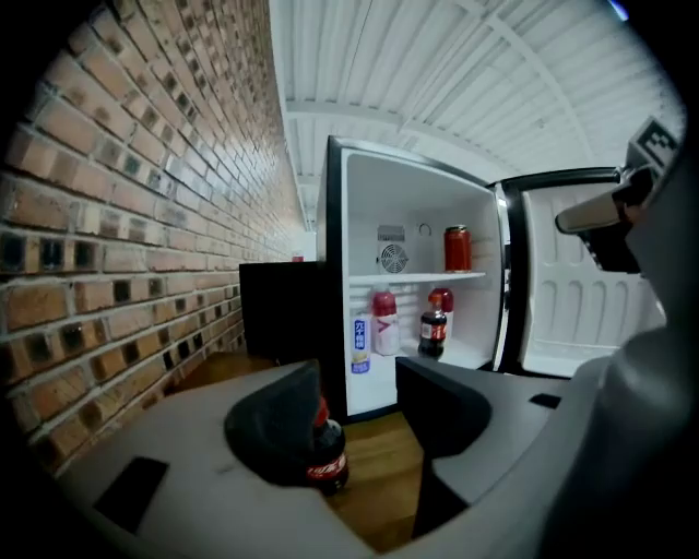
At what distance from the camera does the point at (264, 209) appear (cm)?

103.4 centimeters

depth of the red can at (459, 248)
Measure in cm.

34.4 centimeters

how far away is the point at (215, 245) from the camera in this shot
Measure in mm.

501 millimeters

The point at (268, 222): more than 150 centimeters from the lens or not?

No

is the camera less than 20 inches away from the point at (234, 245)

No

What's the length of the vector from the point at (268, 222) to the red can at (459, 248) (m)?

1.237 meters

